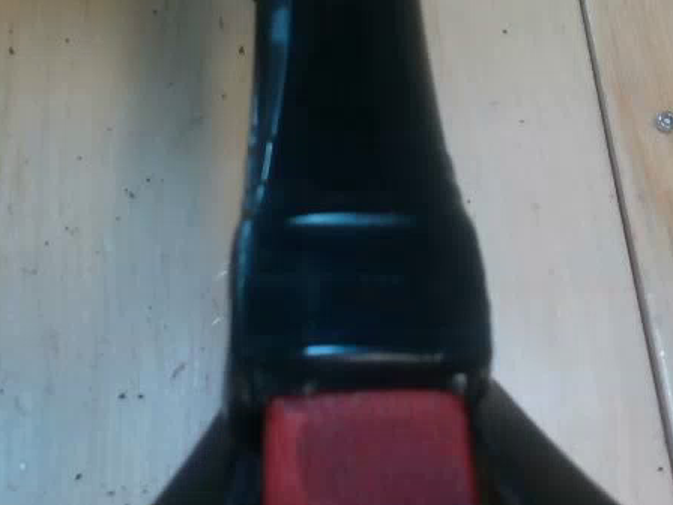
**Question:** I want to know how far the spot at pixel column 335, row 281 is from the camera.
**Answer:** 8.8 cm or so.

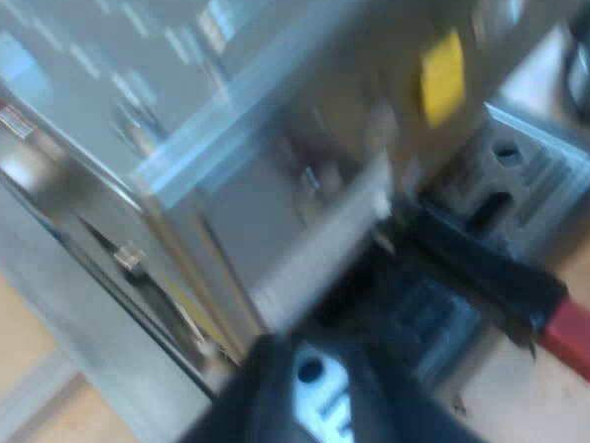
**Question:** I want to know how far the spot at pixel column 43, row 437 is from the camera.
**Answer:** 45.4 cm or so.

